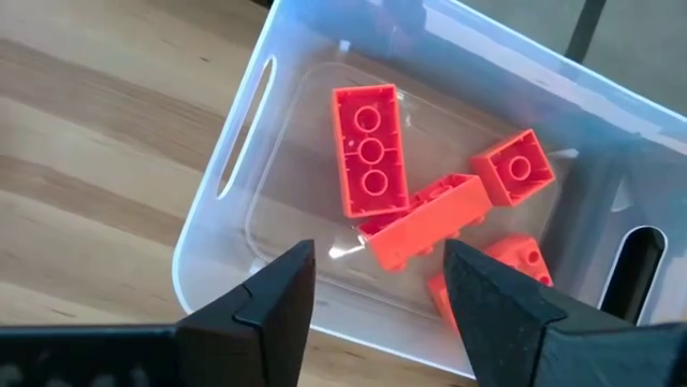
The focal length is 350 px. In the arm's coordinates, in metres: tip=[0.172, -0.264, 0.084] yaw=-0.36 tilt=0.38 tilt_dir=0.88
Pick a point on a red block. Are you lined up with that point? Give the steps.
Red block: at (376, 195)
Spot straight below the gripper: (346, 225)
Gap right in the image ≈ 0.011 m
Gap up in the image ≈ 0.018 m
Image right, in the arm's axes = (cos(yaw), sin(yaw)) = (cos(-0.36), sin(-0.36)) = (0.936, -0.352)
Image up, in the arm's axes = (-sin(yaw), cos(yaw)) = (0.352, 0.936)
Move = gap right * image right + gap up * image up = 0.011 * (0.936, -0.352) + 0.018 * (0.352, 0.936) = (0.017, 0.013) m
Goal = tip + move = (0.172, -0.264) + (0.017, 0.013) = (0.189, -0.251) m
Distance to move = sqrt(0.017^2 + 0.013^2) = 0.021 m
Lined up (within 0.02 m)? 0.021 >= 0.02, so no
